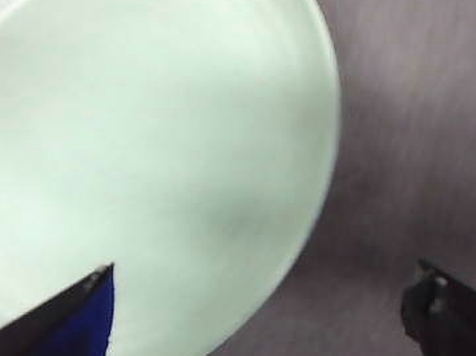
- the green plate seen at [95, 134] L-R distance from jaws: Left by 7.3 cm.
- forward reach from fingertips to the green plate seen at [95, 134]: 14.1 cm.
